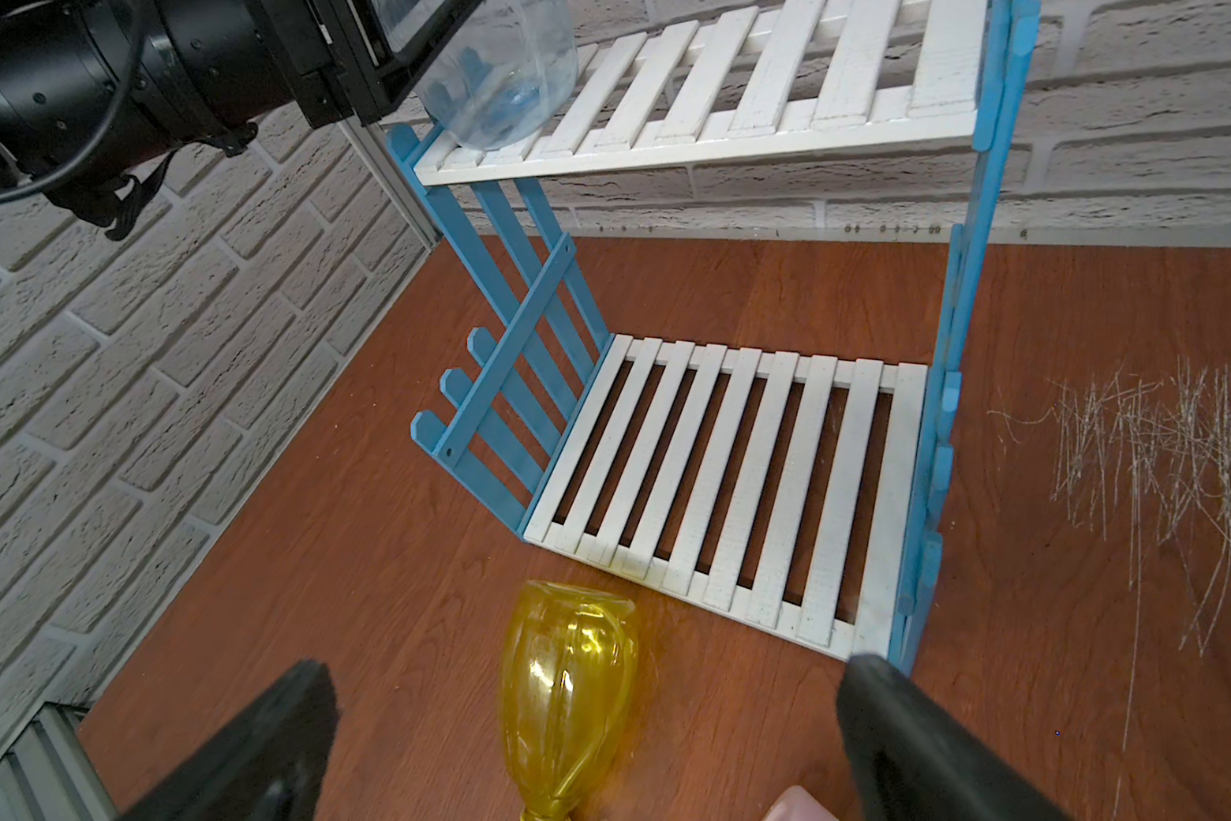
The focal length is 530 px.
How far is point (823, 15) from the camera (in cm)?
23.9
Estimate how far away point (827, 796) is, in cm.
30.4
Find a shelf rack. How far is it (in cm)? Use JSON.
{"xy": [967, 8], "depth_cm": 19.8}
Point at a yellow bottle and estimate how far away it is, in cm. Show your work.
Position in the image: (573, 649)
Opposite edges: (502, 719), (617, 739)
Size in the image = √((617 - 502)² + (739 - 719)²) = 117 px
Real size ≈ 7.2 cm
Depth = focal length × real size / size in the image = 530 × 7.2 / 117 = 32.6 cm
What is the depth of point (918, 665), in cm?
32.3
